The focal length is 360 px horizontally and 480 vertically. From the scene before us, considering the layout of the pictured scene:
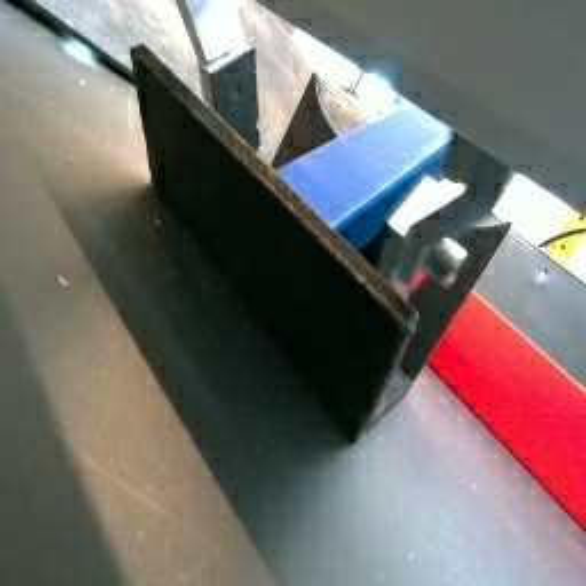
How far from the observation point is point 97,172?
0.14 metres

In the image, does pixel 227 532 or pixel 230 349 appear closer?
pixel 227 532

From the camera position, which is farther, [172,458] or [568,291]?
[568,291]

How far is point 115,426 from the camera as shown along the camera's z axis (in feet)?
0.21

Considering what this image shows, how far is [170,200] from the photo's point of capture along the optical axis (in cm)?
14.4

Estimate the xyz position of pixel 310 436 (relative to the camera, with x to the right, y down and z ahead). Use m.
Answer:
(0.007, 0.031, 0.103)

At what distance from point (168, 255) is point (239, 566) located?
0.09m

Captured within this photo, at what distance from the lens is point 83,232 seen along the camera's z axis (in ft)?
0.34

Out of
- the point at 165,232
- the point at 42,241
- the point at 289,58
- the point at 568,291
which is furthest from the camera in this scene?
the point at 289,58

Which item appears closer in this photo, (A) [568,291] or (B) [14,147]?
(B) [14,147]

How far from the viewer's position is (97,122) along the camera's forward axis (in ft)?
0.61

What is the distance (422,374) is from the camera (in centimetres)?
23.6

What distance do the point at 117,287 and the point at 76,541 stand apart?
56mm

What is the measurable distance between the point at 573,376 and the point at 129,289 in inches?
22.85

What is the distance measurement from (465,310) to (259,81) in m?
0.37

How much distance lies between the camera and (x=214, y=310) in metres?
0.12

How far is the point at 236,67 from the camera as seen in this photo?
0.14 m

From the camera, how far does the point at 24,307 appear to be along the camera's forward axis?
0.07 meters

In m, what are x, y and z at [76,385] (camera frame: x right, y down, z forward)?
(-0.039, 0.013, 0.066)

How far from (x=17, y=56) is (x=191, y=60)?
8.36 inches

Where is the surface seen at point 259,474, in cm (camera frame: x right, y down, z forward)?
(-0.6, 3.0, 7.9)

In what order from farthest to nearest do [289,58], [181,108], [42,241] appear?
[289,58], [181,108], [42,241]

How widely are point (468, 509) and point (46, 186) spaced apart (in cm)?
16.8
